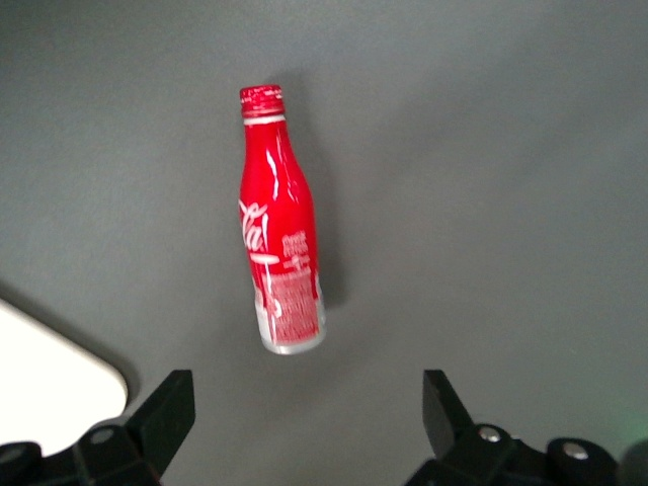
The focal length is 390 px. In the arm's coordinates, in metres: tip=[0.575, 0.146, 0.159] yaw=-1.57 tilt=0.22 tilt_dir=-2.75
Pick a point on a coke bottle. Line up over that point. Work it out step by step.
Coke bottle: pixel (280, 257)
Spot straight below the gripper: (300, 270)
Gap right in the picture ≈ -0.012 m
Gap up in the picture ≈ 0.011 m
Picture right, in the arm's axes = (cos(yaw), sin(yaw)) = (cos(-1.57), sin(-1.57)) = (0.001, -1.000)
Picture up, in the arm's axes = (-sin(yaw), cos(yaw)) = (1.000, 0.001)
Move = gap right × picture right + gap up × picture up = -0.012 × (0.001, -1.000) + 0.011 × (1.000, 0.001) = (0.011, 0.012) m
Target = tip + move = (0.575, 0.146) + (0.011, 0.012) = (0.586, 0.158) m
Length of the move = √(0.011² + 0.012²) = 0.016 m
Lined up to begin with (within 0.02 m)? 0.016 < 0.02, so yes
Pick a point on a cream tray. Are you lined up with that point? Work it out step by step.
Cream tray: pixel (51, 362)
Spot straight below the gripper: (300, 270)
Gap right in the picture ≈ -0.212 m
Gap up in the picture ≈ -0.094 m
Picture right, in the arm's axes = (cos(yaw), sin(yaw)) = (cos(-1.57), sin(-1.57)) = (0.001, -1.000)
Picture up, in the arm's axes = (-sin(yaw), cos(yaw)) = (1.000, 0.001)
Move = gap right × picture right + gap up × picture up = -0.212 × (0.001, -1.000) + (-0.094) × (1.000, 0.001) = (-0.094, 0.212) m
Target = tip + move = (0.575, 0.146) + (-0.094, 0.212) = (0.481, 0.358) m
Length of the move = √((-0.094)² + 0.212²) = 0.232 m
Lined up (within 0.02 m)? 0.232 ≥ 0.02, so no
